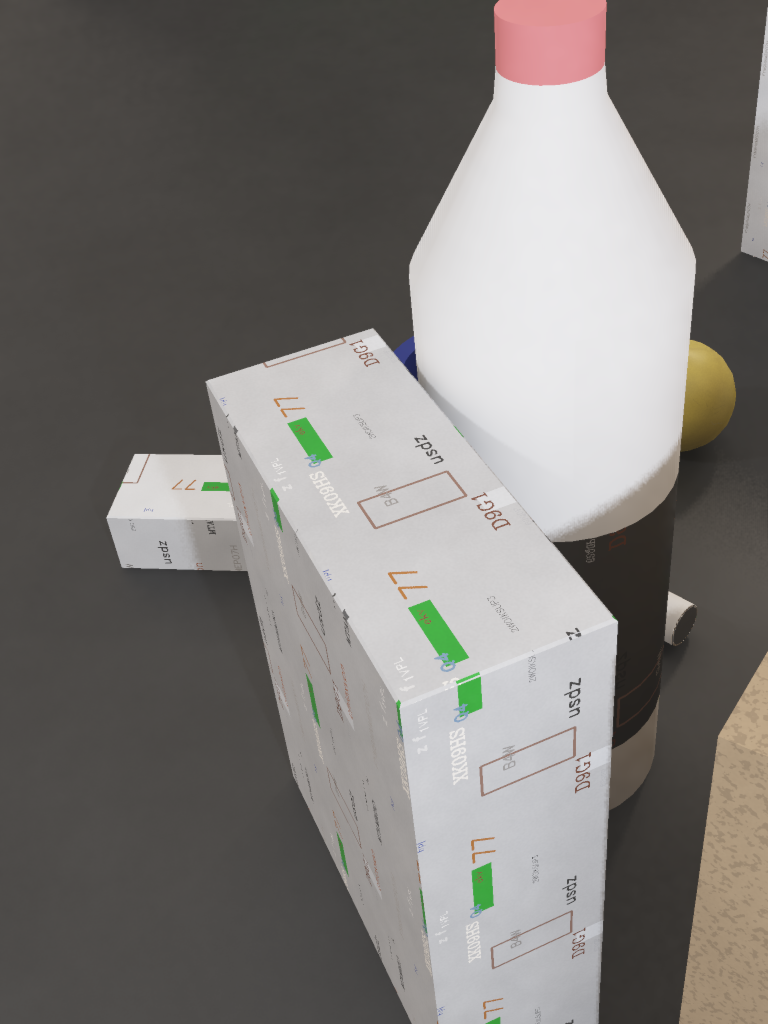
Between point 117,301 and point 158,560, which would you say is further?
point 117,301

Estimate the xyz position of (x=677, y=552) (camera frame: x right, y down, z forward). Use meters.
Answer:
(0.145, 0.020, 0.619)

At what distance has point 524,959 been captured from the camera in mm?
390

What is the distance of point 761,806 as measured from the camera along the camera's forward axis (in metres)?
0.27

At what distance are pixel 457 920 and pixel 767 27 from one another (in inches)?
22.81

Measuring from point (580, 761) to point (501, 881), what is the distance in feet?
0.15

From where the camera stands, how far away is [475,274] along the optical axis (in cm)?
36.0

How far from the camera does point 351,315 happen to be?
31.88 inches

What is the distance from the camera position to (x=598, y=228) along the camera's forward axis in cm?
34.9

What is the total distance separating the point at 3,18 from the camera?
130.3 cm

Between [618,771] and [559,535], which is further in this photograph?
[618,771]

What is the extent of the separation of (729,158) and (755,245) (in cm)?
14.4

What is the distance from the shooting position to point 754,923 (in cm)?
29.5

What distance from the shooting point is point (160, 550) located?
63.3cm

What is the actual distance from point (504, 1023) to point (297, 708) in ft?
0.42

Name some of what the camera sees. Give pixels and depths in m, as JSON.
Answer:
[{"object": "bottle", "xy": [568, 333], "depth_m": 0.355}]

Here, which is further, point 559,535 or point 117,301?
point 117,301

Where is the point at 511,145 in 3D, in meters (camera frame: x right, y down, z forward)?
(0.035, -0.102, 0.347)
